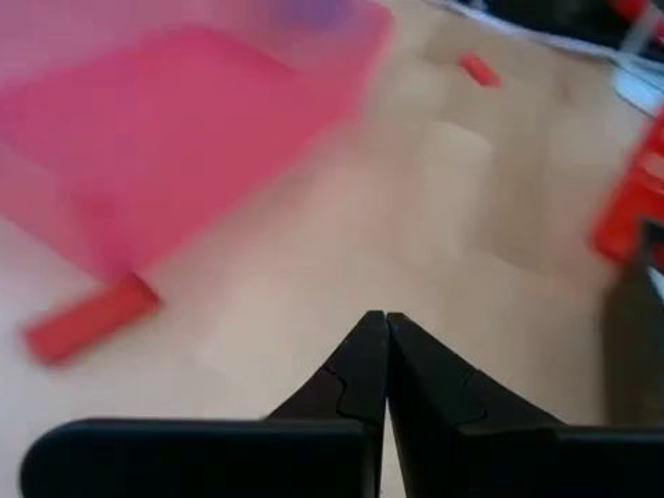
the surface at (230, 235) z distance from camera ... 9.2 in
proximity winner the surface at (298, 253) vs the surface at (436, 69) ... the surface at (298, 253)
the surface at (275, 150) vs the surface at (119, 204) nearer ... the surface at (119, 204)
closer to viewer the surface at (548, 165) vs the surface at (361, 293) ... the surface at (361, 293)
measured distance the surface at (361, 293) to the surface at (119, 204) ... 4.6 in
